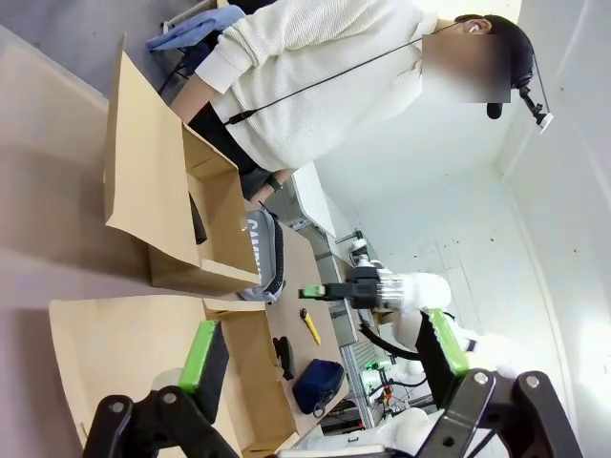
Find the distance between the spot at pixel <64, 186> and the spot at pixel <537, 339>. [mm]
Looks like 3808 mm.
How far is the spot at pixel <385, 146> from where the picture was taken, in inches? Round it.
Depth: 116 in.
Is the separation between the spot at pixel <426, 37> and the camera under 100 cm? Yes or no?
yes
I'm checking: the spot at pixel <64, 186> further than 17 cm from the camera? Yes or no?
yes
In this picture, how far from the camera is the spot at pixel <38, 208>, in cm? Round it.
Maybe 30 cm.
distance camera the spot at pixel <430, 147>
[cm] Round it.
306 cm from the camera.
